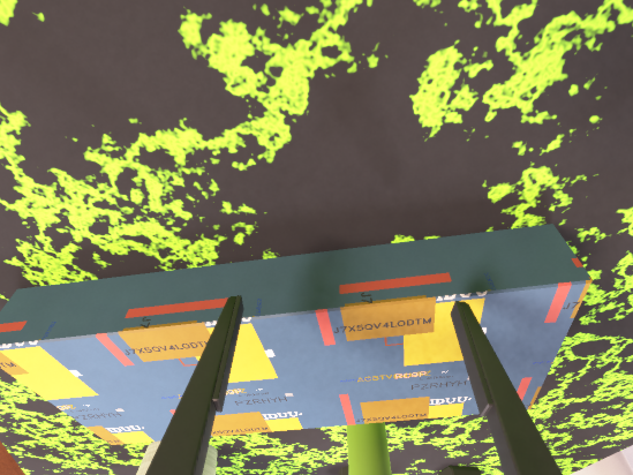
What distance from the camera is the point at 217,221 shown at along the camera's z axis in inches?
6.12

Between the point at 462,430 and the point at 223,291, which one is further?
the point at 462,430

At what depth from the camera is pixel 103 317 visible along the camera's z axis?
0.16 m

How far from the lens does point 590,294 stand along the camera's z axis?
0.616 ft

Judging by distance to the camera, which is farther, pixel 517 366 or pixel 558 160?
pixel 517 366

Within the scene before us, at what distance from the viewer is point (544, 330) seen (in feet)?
0.50

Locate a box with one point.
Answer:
(296, 334)

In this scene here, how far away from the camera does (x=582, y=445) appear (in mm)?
330

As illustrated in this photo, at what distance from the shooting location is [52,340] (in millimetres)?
156

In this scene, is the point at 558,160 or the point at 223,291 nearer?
the point at 558,160

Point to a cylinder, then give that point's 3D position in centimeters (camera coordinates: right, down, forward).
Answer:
[369,466], at (3.3, 14.2, 23.8)

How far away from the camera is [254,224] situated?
0.512 feet

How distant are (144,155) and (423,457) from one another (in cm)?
34.6

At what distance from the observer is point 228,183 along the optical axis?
14.3 centimetres

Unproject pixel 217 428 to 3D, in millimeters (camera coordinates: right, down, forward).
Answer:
(-55, 106, 215)

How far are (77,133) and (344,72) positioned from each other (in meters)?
0.09

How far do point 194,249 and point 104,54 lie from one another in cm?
8.0

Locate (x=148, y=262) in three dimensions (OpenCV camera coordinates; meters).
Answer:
(-0.075, 0.011, 0.171)

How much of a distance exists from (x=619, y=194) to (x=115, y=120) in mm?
187
